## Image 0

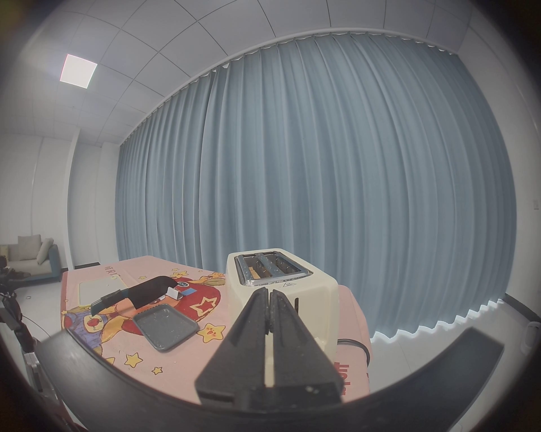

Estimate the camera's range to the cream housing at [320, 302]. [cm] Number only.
13.9

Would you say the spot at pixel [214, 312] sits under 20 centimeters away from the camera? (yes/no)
No.

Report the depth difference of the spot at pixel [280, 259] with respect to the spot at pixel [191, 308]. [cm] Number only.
-4.7

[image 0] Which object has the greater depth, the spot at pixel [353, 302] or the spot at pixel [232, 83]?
spot at pixel [232, 83]

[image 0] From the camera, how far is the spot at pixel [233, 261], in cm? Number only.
26.8

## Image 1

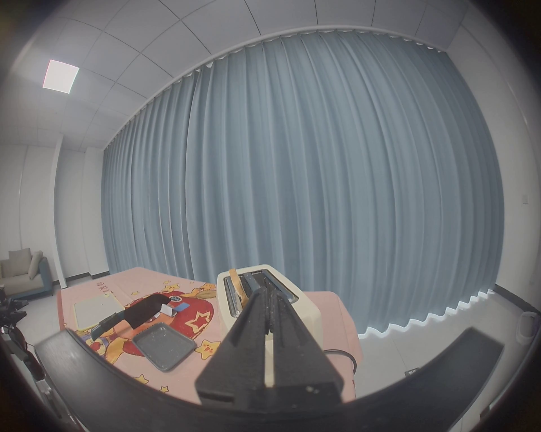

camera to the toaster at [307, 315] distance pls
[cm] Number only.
15.8

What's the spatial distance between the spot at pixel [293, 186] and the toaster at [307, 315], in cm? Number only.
90.7

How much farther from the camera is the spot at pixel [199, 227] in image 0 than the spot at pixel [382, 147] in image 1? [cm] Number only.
41.3

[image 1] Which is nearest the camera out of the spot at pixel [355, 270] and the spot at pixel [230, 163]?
spot at pixel [355, 270]

